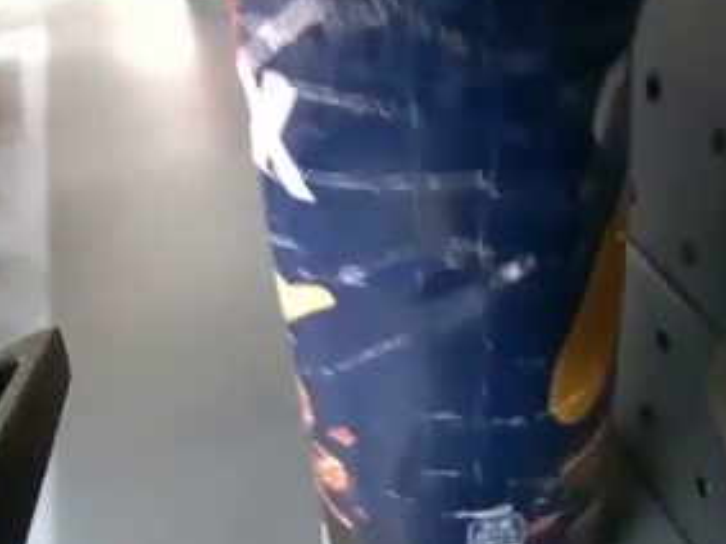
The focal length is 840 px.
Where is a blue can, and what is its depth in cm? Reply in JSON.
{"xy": [432, 34], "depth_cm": 9.3}
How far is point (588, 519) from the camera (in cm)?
17.3
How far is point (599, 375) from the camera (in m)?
0.141
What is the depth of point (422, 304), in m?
0.120
